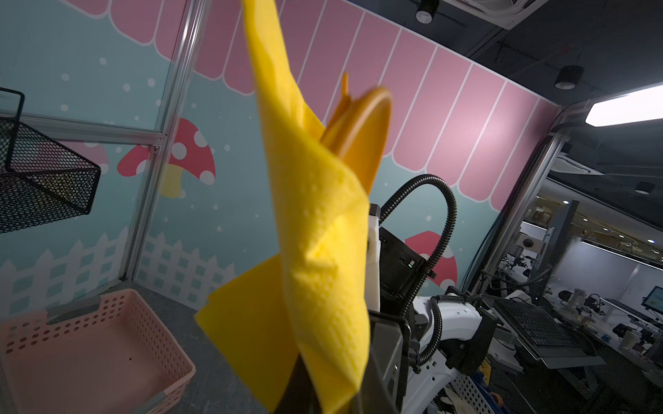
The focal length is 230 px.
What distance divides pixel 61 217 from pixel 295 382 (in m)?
0.499

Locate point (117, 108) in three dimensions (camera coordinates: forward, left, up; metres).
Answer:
(0.543, 0.514, 0.201)

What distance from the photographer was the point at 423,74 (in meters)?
0.627

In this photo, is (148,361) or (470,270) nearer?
(148,361)

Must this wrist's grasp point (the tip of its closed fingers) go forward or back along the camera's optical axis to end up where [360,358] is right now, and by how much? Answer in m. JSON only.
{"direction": "back", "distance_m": 0.033}

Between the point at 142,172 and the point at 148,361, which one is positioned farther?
the point at 142,172

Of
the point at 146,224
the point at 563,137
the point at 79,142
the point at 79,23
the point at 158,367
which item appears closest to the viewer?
the point at 79,23

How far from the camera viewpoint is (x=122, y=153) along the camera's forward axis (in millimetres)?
594

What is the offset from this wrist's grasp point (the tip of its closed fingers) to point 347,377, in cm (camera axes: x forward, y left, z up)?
(-3.5, -0.4, 0.9)

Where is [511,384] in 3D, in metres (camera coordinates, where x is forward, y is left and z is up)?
(0.798, -0.606, -0.596)

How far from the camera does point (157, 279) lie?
762 millimetres

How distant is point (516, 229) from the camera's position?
656 mm

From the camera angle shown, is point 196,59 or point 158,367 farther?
point 196,59

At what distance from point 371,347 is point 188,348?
73.2 cm

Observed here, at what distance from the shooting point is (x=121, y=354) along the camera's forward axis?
52.4 cm

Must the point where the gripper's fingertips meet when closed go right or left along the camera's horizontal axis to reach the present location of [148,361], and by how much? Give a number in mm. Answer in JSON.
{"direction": "left", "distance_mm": 431}

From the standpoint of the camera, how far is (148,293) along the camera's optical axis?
70.1 cm

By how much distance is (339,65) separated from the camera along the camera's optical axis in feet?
2.076

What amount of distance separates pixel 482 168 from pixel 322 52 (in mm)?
540

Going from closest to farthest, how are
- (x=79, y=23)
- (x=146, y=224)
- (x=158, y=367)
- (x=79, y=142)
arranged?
(x=79, y=23), (x=79, y=142), (x=158, y=367), (x=146, y=224)

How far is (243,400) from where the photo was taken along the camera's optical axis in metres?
0.545

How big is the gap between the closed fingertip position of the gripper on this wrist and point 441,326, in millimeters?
296

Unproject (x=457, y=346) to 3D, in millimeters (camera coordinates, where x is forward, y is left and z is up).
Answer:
(410, -216, -243)

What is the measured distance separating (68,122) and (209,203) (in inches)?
13.12

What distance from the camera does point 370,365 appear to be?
6.9 cm

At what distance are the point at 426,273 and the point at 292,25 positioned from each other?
2.204ft

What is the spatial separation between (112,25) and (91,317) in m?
0.599
